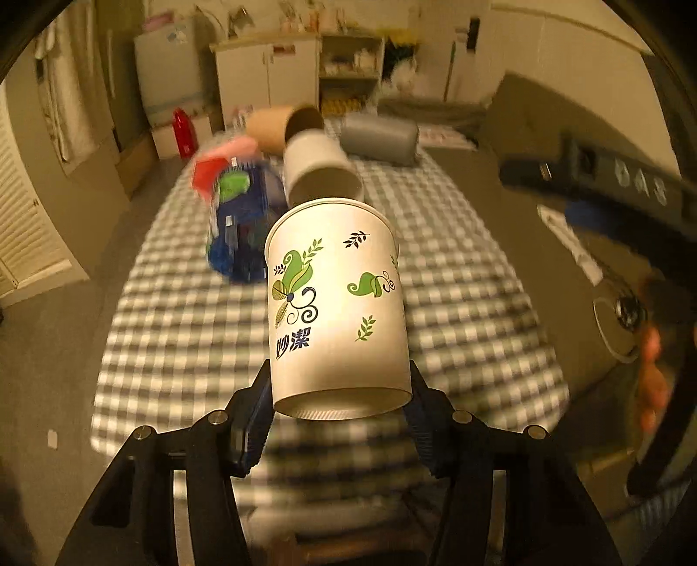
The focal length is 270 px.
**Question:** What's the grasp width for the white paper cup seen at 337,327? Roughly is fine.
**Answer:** 2 inches

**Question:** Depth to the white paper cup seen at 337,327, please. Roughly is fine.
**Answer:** 3 inches

